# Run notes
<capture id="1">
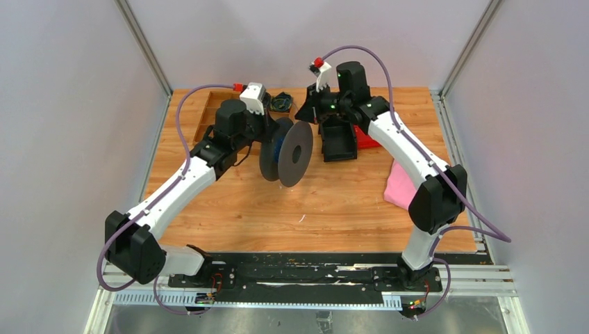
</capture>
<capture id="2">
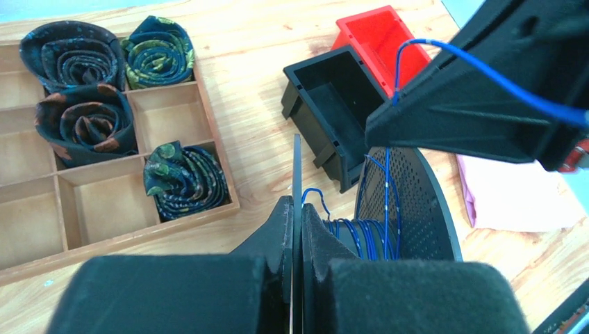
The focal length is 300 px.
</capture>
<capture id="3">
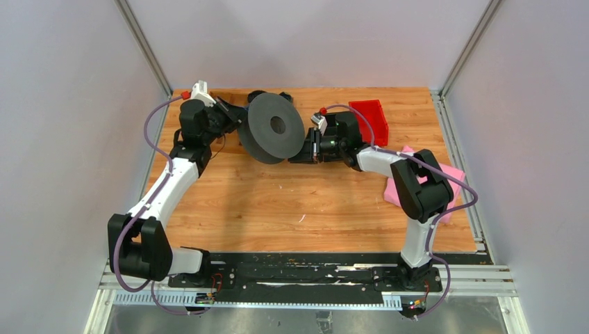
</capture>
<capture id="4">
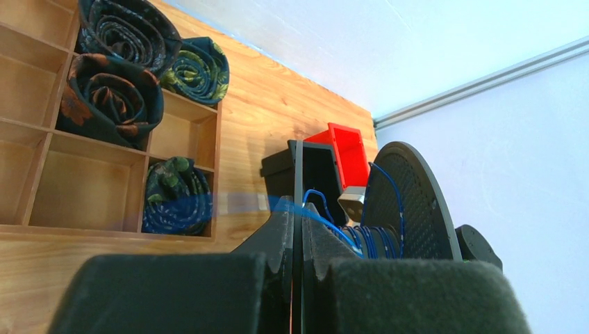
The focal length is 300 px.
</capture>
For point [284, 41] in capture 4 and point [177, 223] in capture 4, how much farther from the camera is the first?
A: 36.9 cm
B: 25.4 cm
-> B
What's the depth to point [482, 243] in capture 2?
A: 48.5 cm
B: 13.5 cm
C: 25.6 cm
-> A
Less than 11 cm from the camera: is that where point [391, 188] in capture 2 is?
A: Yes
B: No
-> B
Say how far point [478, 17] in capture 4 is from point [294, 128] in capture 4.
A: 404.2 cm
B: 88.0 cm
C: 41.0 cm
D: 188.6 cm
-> C
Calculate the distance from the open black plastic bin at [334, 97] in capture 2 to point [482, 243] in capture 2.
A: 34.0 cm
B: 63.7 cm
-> A
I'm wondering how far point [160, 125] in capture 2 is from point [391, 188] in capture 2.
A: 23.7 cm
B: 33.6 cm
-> B
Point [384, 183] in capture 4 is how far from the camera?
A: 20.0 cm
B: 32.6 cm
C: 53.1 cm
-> A
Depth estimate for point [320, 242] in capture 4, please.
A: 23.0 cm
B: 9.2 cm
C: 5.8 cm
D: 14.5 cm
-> B
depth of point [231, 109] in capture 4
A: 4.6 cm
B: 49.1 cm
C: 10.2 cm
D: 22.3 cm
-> B
